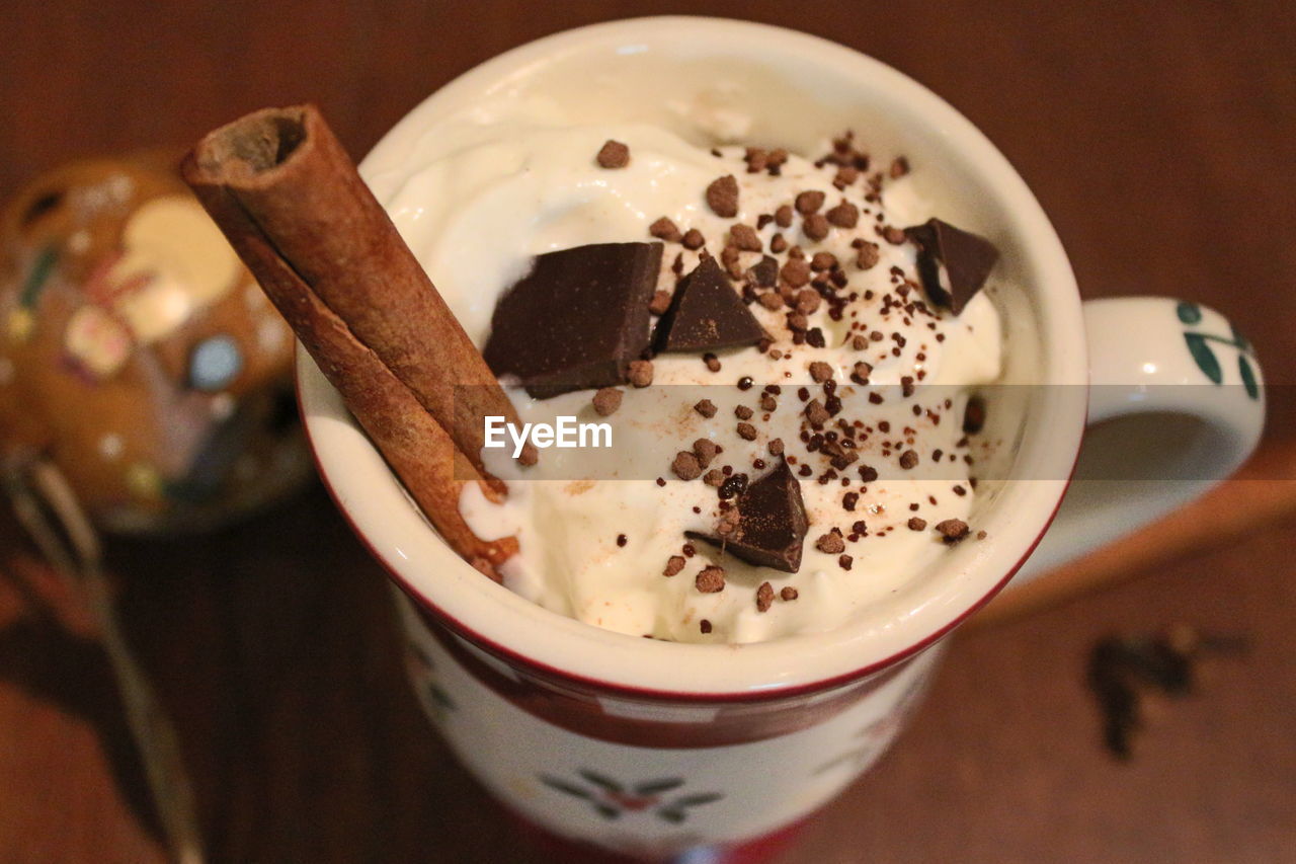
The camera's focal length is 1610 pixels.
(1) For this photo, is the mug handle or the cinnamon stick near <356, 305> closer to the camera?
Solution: The cinnamon stick.
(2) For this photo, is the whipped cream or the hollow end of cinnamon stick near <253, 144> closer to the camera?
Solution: The hollow end of cinnamon stick.
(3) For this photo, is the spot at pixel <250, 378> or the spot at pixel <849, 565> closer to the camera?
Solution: The spot at pixel <849, 565>.
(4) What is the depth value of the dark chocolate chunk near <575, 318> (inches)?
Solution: 7.2 in.
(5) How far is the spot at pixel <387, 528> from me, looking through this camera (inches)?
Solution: 6.6 in.
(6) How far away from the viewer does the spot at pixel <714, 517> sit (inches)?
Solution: 7.1 in.
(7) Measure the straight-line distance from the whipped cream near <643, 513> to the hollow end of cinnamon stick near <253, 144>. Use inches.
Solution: 2.3 in.
